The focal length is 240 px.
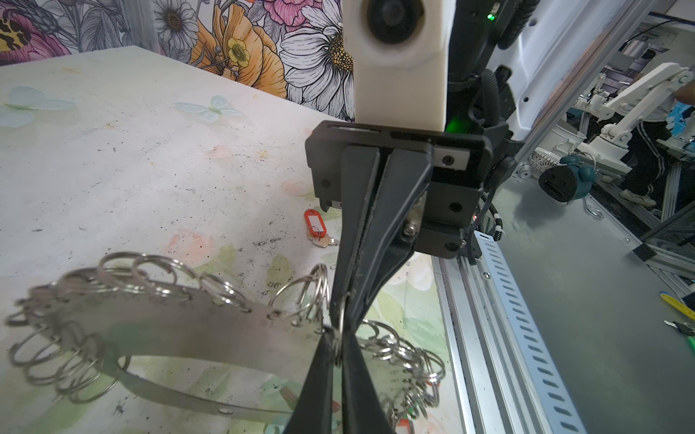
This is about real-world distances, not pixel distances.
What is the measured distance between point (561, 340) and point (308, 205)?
14.00 inches

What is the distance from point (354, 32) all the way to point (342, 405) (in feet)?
0.40

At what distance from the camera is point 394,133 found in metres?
0.13

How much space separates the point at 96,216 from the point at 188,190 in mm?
87

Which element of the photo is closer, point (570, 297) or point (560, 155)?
point (570, 297)

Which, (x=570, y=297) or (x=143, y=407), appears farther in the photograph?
(x=570, y=297)

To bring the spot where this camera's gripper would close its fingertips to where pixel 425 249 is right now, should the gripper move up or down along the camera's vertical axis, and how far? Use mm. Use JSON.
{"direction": "up", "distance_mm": 27}

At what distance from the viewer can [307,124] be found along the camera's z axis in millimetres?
534

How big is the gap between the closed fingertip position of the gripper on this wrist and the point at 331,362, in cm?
1.5

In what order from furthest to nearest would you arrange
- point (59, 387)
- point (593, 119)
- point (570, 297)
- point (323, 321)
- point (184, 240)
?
1. point (593, 119)
2. point (570, 297)
3. point (184, 240)
4. point (59, 387)
5. point (323, 321)

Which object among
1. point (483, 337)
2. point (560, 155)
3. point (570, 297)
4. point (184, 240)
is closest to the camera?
point (184, 240)

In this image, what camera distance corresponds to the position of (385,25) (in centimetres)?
9.5

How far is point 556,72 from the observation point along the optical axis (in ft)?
0.92

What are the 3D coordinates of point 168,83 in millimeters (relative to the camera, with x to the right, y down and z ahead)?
(-344, -238, 494)

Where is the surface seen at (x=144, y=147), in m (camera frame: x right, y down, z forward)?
(-0.269, -0.080, 0.339)

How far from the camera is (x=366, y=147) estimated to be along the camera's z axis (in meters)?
0.13

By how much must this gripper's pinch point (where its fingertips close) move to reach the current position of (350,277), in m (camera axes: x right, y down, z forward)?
(0.006, -0.025, 0.002)

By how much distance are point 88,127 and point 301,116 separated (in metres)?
0.35

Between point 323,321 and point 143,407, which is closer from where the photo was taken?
point 323,321

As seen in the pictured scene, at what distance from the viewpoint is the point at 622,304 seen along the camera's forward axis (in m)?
0.38

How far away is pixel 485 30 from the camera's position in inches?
5.86

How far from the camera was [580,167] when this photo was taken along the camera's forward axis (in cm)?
56.7

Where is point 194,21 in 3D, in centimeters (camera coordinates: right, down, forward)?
(-35.7, -43.5, 60.6)

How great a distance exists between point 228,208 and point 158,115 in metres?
0.24

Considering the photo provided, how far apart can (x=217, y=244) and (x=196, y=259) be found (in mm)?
24

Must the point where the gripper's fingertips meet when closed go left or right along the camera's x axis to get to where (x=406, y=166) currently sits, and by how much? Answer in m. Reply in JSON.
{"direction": "right", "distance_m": 0.033}

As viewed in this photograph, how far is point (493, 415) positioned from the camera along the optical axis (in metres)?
0.22
